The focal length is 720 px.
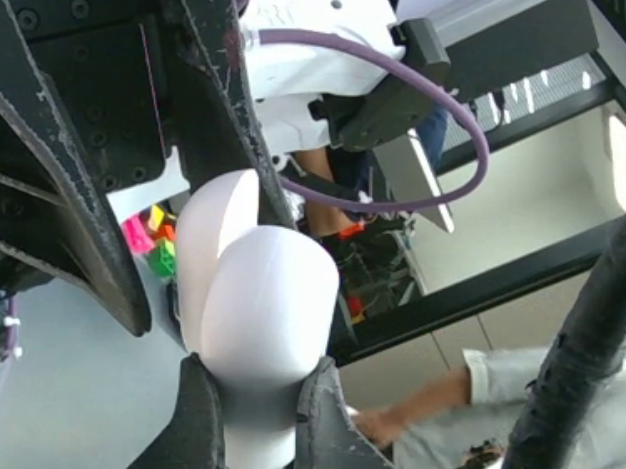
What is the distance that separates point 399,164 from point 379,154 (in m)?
0.08

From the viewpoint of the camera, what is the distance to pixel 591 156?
4.60 metres

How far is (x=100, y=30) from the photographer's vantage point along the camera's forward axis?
0.20m

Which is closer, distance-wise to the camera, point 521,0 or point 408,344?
point 521,0

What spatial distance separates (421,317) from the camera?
14.595 feet

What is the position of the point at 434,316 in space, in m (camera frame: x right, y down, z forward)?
(0.734, 0.503, 4.421)

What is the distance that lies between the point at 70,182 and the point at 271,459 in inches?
3.00

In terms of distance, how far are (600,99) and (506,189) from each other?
76.1cm

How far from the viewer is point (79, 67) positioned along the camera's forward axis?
0.21 meters

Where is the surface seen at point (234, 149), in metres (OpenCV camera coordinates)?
(-0.020, -0.021, 0.184)

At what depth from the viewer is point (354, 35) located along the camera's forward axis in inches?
16.29

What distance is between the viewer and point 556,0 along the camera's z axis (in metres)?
0.96

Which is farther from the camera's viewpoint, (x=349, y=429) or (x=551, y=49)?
(x=551, y=49)

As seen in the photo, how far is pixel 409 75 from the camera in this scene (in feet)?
1.37

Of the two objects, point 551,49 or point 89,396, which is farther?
point 551,49

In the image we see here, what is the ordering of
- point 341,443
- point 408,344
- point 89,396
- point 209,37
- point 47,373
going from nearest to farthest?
point 341,443 → point 209,37 → point 47,373 → point 89,396 → point 408,344

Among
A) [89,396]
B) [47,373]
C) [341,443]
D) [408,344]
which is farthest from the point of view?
[408,344]

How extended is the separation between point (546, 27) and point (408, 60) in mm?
616

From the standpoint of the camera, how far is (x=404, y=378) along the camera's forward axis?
4.48 m

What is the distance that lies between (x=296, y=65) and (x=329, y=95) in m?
0.07

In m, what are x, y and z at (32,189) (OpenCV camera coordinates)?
(-0.072, -0.011, 0.181)

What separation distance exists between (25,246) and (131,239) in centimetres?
76.1

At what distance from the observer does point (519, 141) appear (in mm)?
4762
